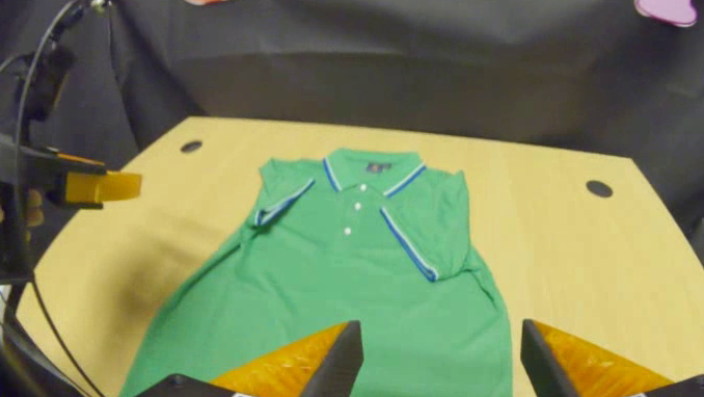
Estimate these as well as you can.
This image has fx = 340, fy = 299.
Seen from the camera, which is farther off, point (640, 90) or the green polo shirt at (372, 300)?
It's point (640, 90).
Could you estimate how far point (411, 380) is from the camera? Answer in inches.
Maybe 10.3 in.
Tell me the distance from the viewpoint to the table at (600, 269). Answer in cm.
33.4 cm or so.
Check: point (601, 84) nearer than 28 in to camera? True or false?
True
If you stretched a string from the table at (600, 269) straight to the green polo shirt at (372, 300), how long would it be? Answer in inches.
The distance is about 11.6 in.
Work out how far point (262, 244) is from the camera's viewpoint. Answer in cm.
Approximately 42.4 cm.
